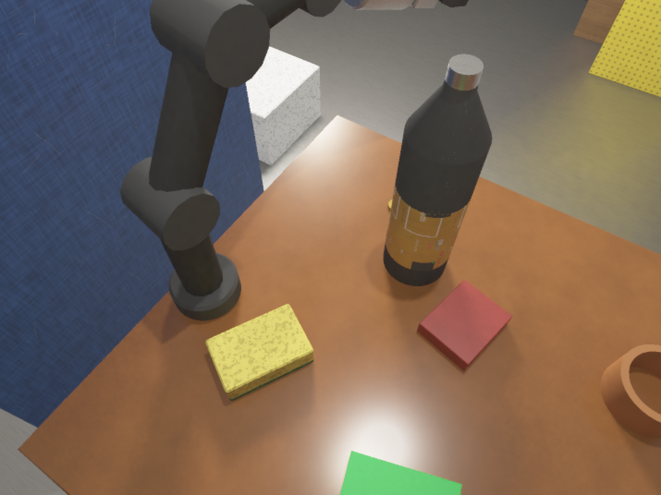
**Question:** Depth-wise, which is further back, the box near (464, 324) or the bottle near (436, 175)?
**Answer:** box

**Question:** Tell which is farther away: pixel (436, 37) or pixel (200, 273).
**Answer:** pixel (436, 37)

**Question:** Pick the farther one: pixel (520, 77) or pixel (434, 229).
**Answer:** pixel (520, 77)

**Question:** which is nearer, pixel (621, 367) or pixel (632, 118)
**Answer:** pixel (621, 367)

